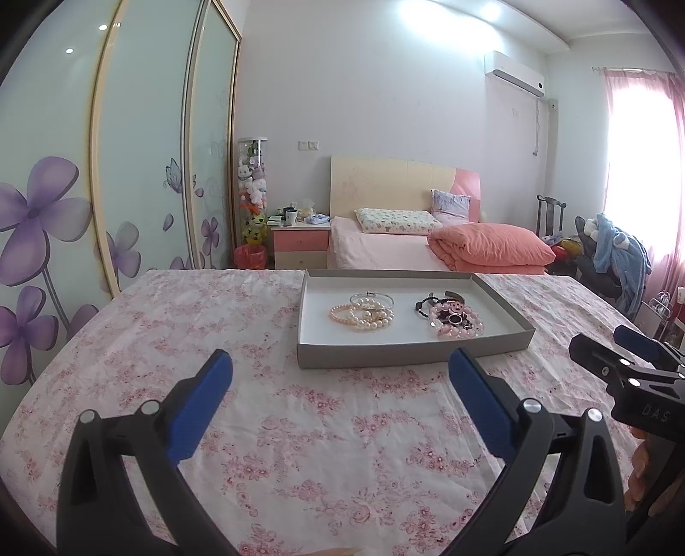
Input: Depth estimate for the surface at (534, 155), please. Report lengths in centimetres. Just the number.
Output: 221.1
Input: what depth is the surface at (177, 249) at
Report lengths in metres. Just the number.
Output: 1.265
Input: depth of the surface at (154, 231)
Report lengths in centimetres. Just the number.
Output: 101.6
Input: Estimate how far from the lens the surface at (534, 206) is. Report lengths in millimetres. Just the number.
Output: 2474
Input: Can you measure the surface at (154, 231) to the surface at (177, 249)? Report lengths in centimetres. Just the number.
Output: 25.9
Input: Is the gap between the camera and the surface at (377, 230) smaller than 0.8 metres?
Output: Nope.
